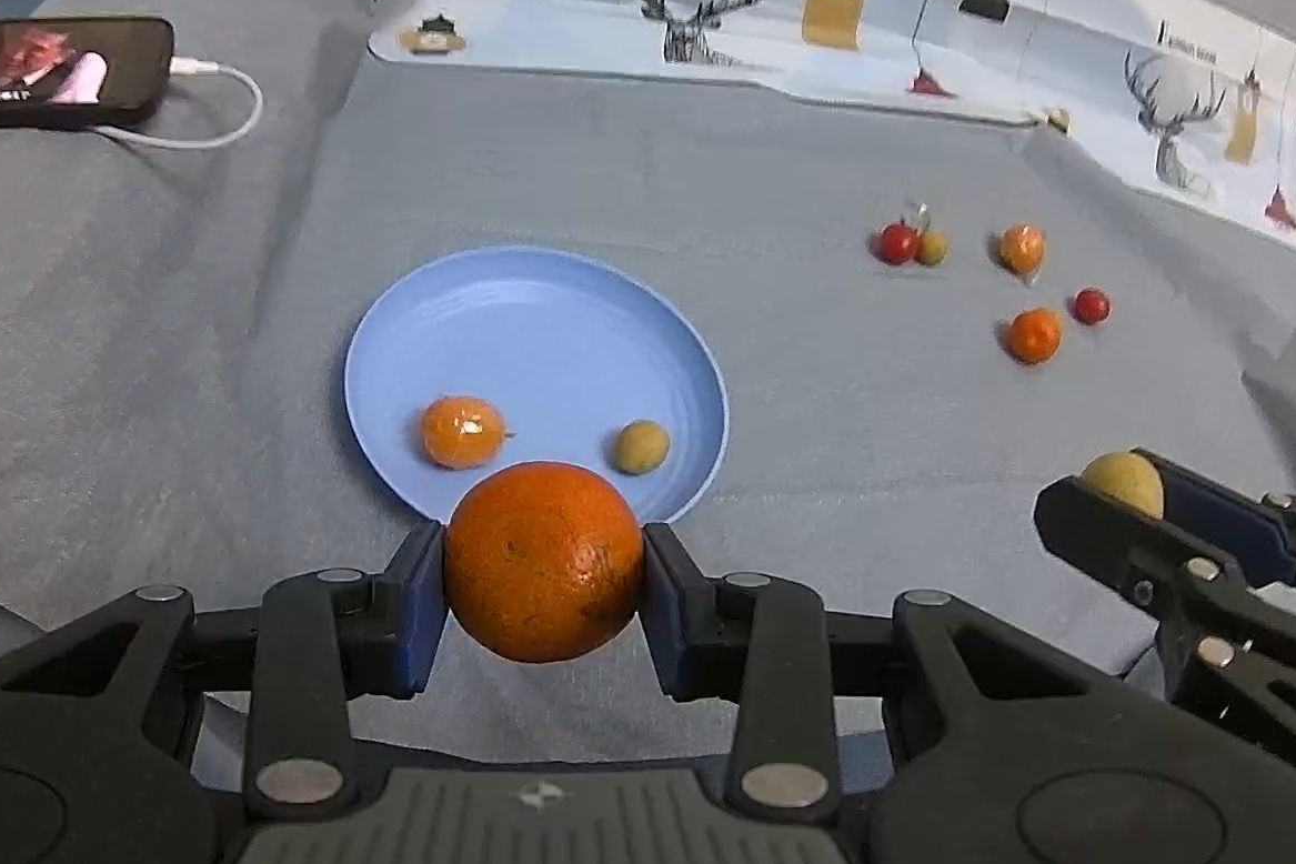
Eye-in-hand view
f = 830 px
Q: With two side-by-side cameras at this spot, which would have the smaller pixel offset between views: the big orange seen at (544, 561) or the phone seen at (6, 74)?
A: the phone
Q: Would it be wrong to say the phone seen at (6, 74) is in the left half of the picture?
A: no
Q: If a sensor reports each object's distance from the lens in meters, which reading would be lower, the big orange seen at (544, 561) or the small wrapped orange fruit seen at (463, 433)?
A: the big orange
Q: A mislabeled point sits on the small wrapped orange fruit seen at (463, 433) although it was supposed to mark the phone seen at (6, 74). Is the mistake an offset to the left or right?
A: right
